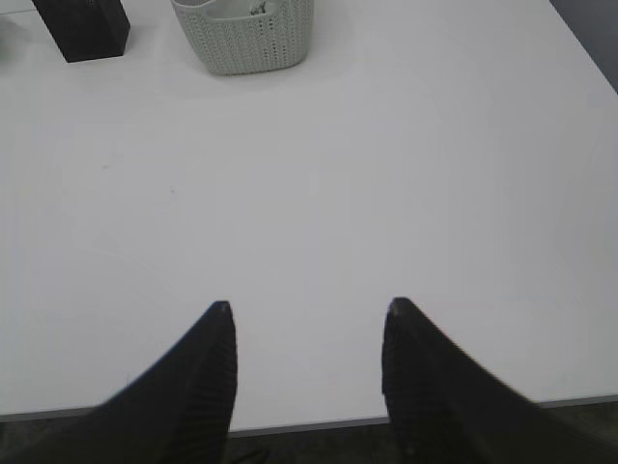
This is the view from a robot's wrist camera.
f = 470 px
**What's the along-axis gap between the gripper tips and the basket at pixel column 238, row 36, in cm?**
43.3 centimetres

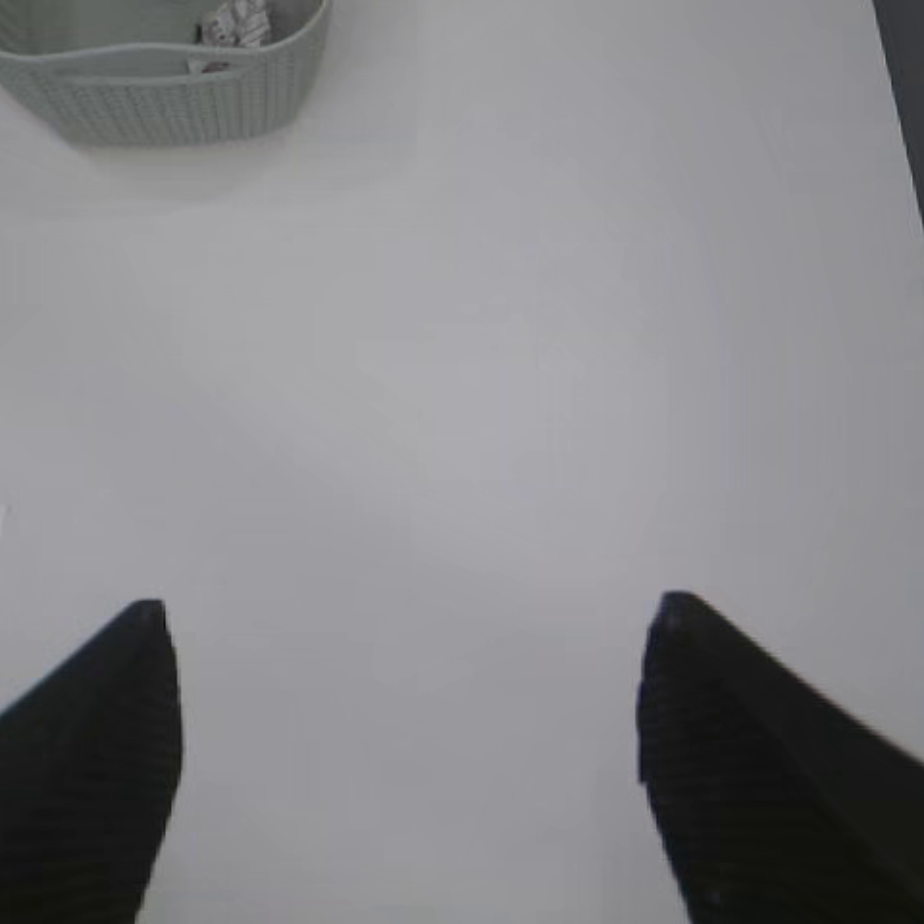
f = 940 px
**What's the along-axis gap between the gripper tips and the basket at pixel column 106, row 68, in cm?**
28.7 centimetres

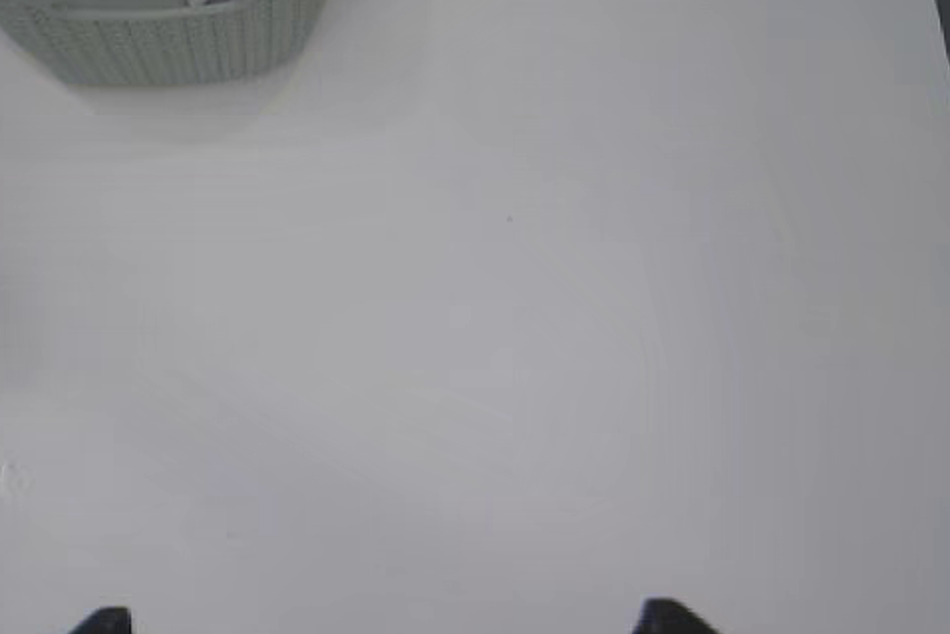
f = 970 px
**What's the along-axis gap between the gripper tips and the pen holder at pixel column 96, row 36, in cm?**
31.1 centimetres

